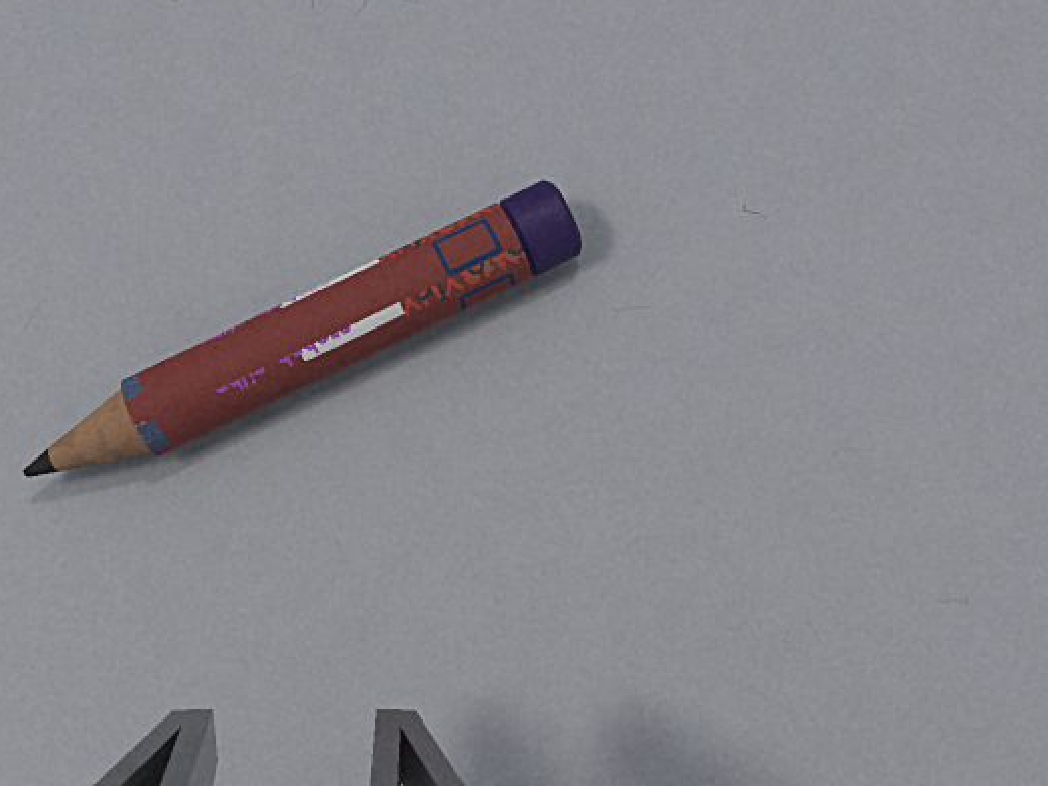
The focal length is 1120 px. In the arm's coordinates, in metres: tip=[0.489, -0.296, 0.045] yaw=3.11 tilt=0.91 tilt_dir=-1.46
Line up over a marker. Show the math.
Marker: pixel (325, 331)
Where the gripper would land if lowered vertically: (388, 779)
Offset right in the image ≈ -0.010 m
Offset up in the image ≈ 0.068 m
Image right, in the arm's axes = (cos(yaw), sin(yaw)) = (cos(3.11), sin(3.11)) = (-1.000, 0.032)
Image up, in the arm's axes = (-sin(yaw), cos(yaw)) = (-0.032, -1.000)
Move = offset right × image right + offset up × image up = -0.010 × (-1.000, 0.032) + 0.068 × (-0.032, -1.000) = (0.008, -0.068) m
New position = tip + move = (0.489, -0.296) + (0.008, -0.068) = (0.497, -0.364) m
Distance to move = √(0.008² + (-0.068)²) = 0.068 m
Lined up to begin with (within 0.02 m)? 0.068 ≥ 0.02, so no
